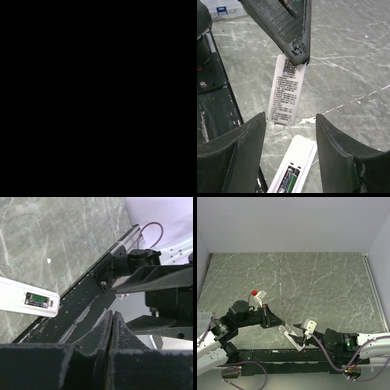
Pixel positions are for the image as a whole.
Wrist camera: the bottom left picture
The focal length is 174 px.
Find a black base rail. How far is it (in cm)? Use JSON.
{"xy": [84, 297], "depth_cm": 43.4}
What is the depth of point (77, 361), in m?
0.039
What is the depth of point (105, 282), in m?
0.497
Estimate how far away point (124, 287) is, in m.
0.192
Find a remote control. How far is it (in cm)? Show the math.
Location: (12, 295)
Edge pixels: (16, 312), (20, 283)
Span in the image = √((20 − 16)² + (312 − 283)²) = 29 px
Actual span ≈ 4.8 cm
Distance = focal length × actual span ÷ span in the image = 174 × 4.8 ÷ 29 = 28.8 cm
